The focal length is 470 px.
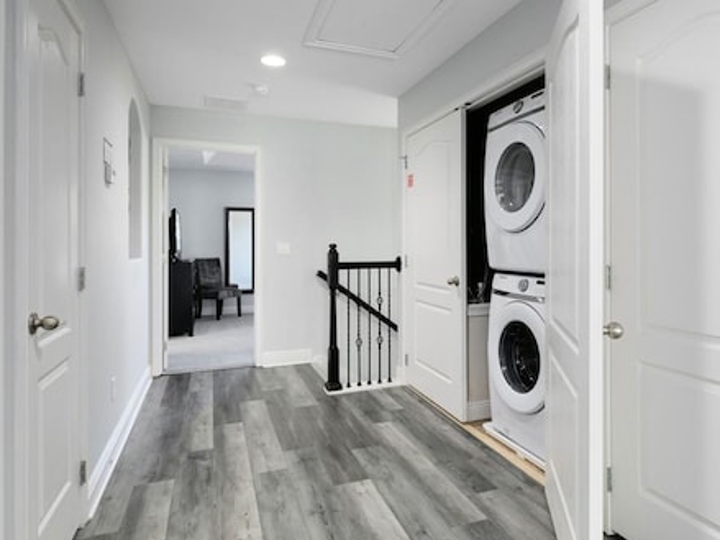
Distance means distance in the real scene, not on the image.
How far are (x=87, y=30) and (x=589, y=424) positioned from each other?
241 cm

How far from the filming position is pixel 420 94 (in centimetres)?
339

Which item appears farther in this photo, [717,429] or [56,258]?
[56,258]

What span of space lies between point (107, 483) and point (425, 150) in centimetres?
266

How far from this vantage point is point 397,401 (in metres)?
3.40

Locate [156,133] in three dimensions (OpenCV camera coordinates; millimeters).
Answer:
(-1748, -1198, 4208)

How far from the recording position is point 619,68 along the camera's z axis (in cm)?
158

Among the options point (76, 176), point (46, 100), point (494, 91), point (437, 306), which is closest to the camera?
point (46, 100)

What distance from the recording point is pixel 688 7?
134 cm

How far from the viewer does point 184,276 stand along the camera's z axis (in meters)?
6.15

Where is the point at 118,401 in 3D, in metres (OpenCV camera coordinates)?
(-1.33, 0.72, 2.80)

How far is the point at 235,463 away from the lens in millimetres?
2529

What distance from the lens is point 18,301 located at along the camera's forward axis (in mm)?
1347

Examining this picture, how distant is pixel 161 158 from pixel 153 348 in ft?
5.38

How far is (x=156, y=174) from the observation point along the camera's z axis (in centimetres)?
416

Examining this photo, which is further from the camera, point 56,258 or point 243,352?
point 243,352

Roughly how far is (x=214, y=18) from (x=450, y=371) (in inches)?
99.1

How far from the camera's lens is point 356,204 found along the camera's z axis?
4.75 m

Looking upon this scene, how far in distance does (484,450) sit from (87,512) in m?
1.86

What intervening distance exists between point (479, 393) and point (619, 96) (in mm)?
2033

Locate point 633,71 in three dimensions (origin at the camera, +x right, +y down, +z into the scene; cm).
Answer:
(97, -70, 153)

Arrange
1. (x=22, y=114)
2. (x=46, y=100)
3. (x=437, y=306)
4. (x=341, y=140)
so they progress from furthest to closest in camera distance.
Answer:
(x=341, y=140), (x=437, y=306), (x=46, y=100), (x=22, y=114)

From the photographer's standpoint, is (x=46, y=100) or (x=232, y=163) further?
(x=232, y=163)
